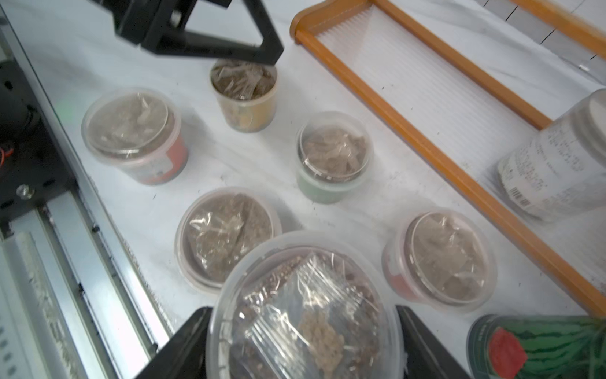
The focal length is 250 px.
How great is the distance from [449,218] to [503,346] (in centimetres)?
9.8

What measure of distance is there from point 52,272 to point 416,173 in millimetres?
390

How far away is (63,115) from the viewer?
0.963 ft

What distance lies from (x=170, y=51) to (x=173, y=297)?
0.190m

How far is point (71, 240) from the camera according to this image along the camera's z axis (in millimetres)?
241

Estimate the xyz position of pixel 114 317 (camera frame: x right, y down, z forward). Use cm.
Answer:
(-16.3, 10.3, 21.8)

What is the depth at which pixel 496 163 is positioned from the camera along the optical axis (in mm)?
328

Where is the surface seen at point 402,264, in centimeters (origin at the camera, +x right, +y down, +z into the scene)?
(8.1, 5.6, 20.2)

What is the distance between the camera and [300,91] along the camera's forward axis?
34.8 centimetres

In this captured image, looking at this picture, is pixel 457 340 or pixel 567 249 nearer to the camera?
pixel 457 340

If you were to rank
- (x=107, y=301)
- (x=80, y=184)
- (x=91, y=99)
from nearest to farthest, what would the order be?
(x=107, y=301) < (x=80, y=184) < (x=91, y=99)

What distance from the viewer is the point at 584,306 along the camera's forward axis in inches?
9.72

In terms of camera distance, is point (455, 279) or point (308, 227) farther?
point (308, 227)

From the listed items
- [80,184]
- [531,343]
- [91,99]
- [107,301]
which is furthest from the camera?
[91,99]

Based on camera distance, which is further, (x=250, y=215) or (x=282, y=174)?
(x=282, y=174)

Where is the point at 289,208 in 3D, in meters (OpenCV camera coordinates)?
(-0.014, 0.019, 0.272)

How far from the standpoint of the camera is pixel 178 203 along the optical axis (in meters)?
0.264

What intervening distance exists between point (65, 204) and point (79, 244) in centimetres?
4.7

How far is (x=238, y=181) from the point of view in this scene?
28.0cm

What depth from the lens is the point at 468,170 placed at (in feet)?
1.037

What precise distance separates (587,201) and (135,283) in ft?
1.346

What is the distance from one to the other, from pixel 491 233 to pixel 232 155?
312mm

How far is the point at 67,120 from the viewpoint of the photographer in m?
0.292
